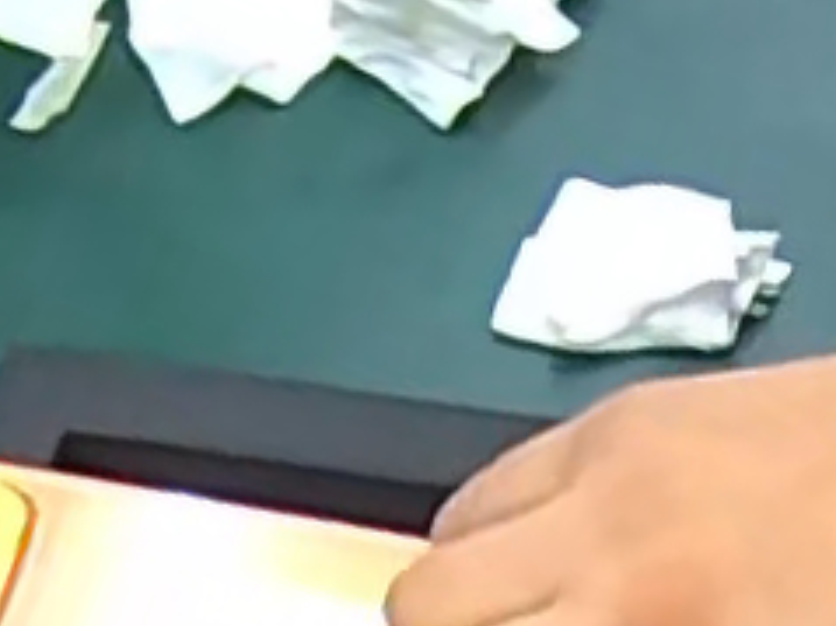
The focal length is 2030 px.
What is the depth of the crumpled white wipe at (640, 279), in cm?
46.9
